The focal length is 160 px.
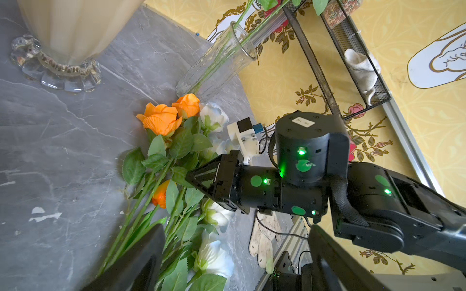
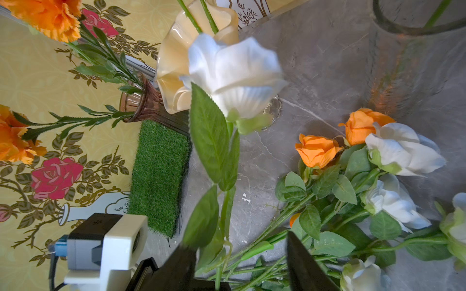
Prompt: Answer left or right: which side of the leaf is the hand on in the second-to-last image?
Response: right

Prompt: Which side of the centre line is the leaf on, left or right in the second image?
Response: right

